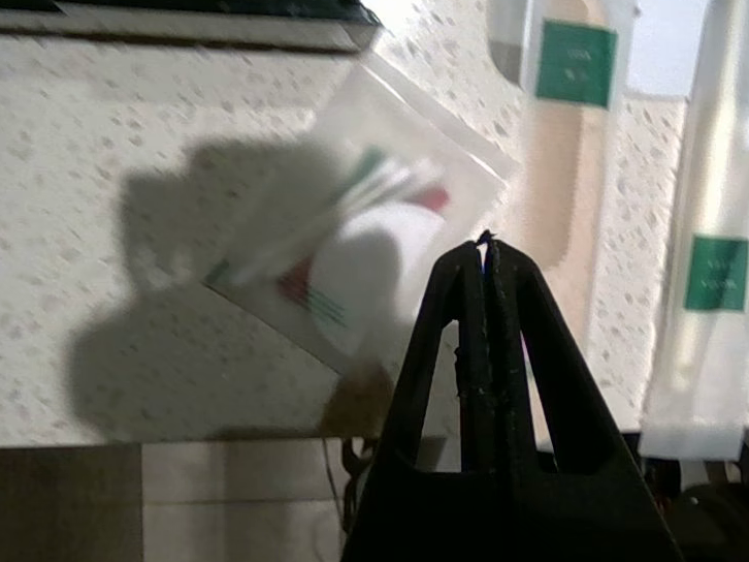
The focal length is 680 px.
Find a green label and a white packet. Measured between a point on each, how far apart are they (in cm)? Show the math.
Green label: pixel (576, 61), depth ≈ 24.3 cm
White packet: pixel (695, 405), depth ≈ 26.0 cm
Gap in the image plane ≈ 13.7 cm
Depth gap = 26.0 - 24.3 = 1.7 cm
Distance = √(gap in the image plane² + depth gap²) = √(13.7² + 1.7²) = 13.8 cm
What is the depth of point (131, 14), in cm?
20.6
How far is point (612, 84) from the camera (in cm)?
24.6
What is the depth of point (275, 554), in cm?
117.8
